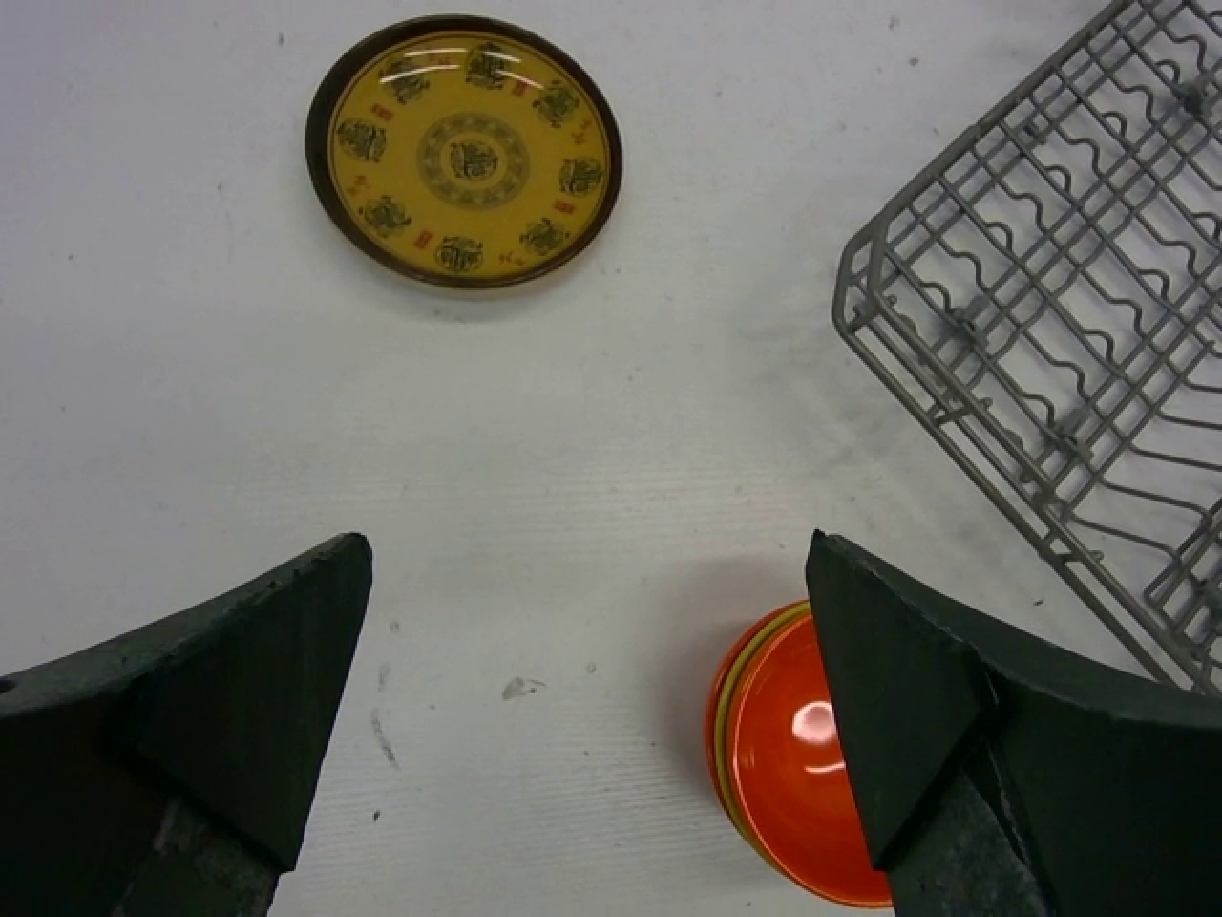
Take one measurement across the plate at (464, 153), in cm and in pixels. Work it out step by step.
Real size ≈ 15.1 cm
Edges: (306, 151), (621, 151)
Apparent size = 621 − 306 = 315 px
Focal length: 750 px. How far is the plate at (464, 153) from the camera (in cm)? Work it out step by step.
Depth = focal length × real size / apparent size = 750 × 15.1 / 315 = 36.0 cm
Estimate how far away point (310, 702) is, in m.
0.12
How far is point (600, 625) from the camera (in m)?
0.35
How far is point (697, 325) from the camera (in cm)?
39.1
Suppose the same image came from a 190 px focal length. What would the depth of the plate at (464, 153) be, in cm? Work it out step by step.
Depth = focal length × real size / apparent size = 190 × 15.1 / 315 = 9.1 cm
